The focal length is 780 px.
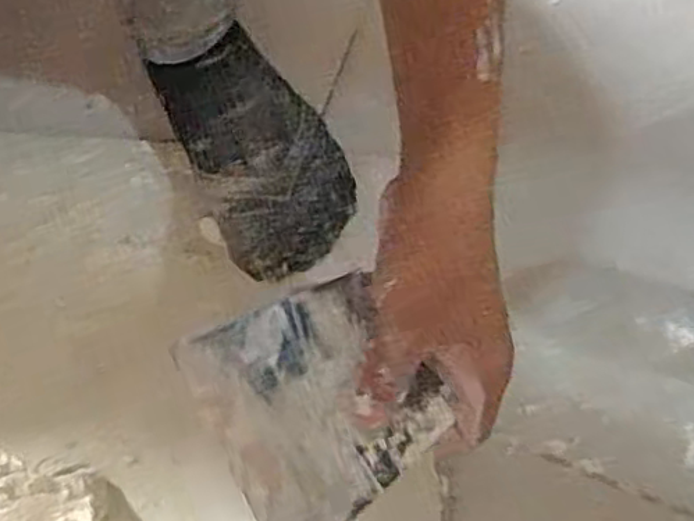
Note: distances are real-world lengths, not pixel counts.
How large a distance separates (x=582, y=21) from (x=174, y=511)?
0.450m

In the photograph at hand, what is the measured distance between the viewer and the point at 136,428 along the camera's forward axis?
45.8cm

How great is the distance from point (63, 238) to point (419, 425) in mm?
265

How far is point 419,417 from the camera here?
362 millimetres

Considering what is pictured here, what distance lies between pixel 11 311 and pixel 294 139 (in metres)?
0.207

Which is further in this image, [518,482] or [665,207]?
[665,207]

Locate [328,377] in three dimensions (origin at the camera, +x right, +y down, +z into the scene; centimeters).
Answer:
(-1.0, 5.2, 36.8)

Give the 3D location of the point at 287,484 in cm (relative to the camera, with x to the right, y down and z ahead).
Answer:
(-2.8, 9.7, 36.0)

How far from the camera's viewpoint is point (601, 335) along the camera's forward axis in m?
0.508

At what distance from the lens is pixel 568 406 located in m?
0.493

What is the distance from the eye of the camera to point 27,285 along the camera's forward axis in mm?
481

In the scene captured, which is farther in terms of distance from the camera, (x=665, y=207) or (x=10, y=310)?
(x=665, y=207)

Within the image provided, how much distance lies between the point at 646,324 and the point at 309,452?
0.830ft

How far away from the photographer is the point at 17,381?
46.1 centimetres

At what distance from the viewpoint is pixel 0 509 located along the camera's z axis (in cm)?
40.3

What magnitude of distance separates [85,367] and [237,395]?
0.143 meters

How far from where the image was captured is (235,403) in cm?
36.9

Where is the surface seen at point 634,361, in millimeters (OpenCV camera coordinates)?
(171, 58, 501)

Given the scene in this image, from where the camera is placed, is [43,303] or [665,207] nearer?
[43,303]

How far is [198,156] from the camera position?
0.474 metres

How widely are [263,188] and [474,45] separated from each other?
189 mm
